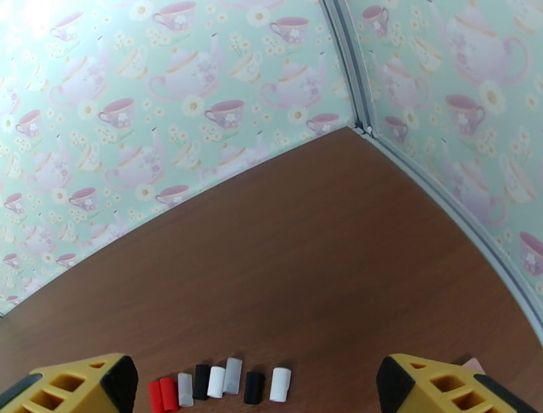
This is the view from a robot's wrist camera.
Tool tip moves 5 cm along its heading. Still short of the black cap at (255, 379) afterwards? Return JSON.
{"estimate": true}
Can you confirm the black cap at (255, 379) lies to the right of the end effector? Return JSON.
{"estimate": false}
